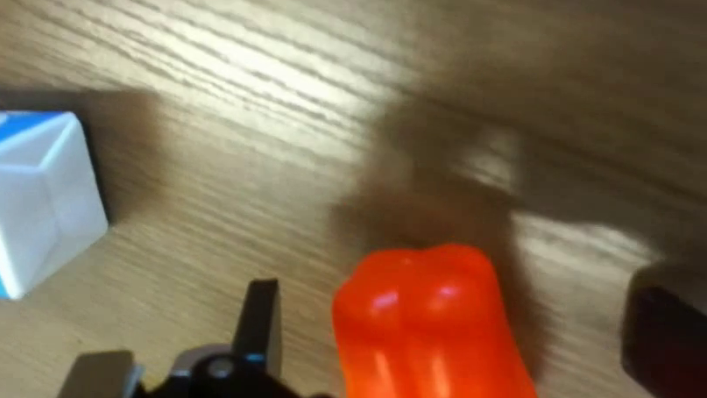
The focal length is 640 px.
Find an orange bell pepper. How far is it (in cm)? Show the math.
Pixel: (434, 369)
Edge pixels: (343, 368), (511, 336)
Span in the image = sqrt((511 - 343)^2 + (368 - 336)^2) = 171 px
Real span ≈ 4.0 cm
Distance = focal length * real span / span in the image = 640 * 4.0 / 171 = 15.0 cm
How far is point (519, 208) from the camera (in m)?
0.154
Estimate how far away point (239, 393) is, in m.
0.107
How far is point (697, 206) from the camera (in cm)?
14.1
